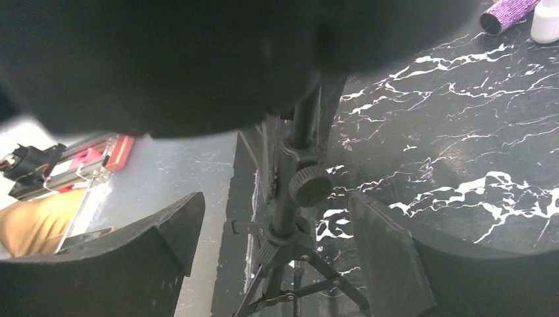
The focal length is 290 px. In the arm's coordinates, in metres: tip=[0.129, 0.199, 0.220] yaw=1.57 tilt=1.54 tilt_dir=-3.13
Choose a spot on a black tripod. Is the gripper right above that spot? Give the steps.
Black tripod: at (303, 185)
Spot straight below the gripper: (293, 215)
Gap right in the image ≈ 0.017 m
Gap up in the image ≈ -0.001 m
Image right, in the arm's axes = (cos(yaw), sin(yaw)) = (cos(1.57), sin(1.57)) = (0.001, 1.000)
Image up, in the arm's axes = (-sin(yaw), cos(yaw)) = (-1.000, 0.001)
Move = gap right × image right + gap up × image up = 0.017 × (0.001, 1.000) + (-0.001) × (-1.000, 0.001) = (0.001, 0.017) m
Goal = tip + move = (0.129, 0.199) + (0.001, 0.017) = (0.130, 0.216) m
Distance to move = √(0.001² + 0.017²) = 0.017 m
Lined up (within 0.02 m)? 0.017 < 0.02, so yes
